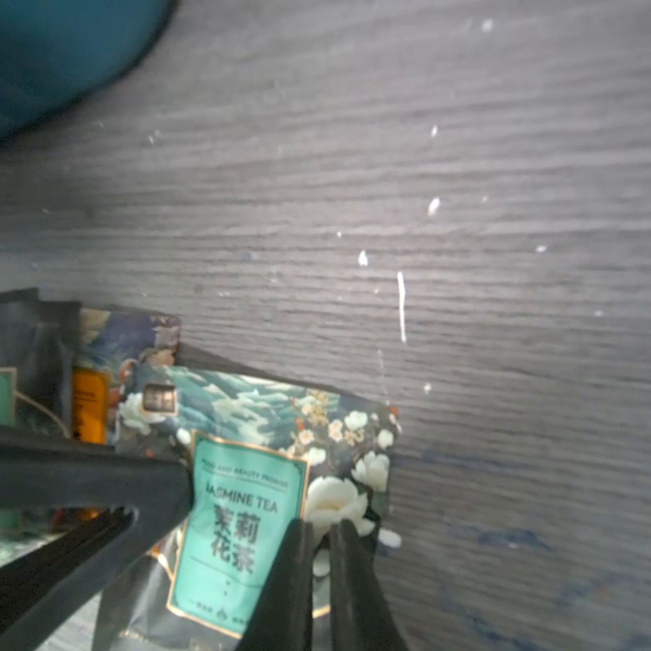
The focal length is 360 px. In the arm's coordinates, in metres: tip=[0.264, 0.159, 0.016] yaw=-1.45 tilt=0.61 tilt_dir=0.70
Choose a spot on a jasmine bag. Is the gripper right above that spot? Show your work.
Jasmine bag: pixel (243, 490)
Going straight down, the gripper lands at: (334, 535)
Gap right in the image ~ -0.023 m
Gap up in the image ~ 0.011 m
Image right, in the arm's axes = (cos(yaw), sin(yaw)) = (cos(-1.45), sin(-1.45)) = (0.121, -0.993)
Image up, in the arm's axes = (-sin(yaw), cos(yaw)) = (0.993, 0.121)
Move = gap right * image right + gap up * image up = -0.023 * (0.121, -0.993) + 0.011 * (0.993, 0.121) = (0.008, 0.024) m
Goal = tip + move = (0.264, 0.159) + (0.008, 0.024) = (0.272, 0.183) m
Distance to move = sqrt(0.008**2 + 0.024**2) = 0.025 m
Lined up (within 0.02 m)? 0.025 >= 0.02, so no
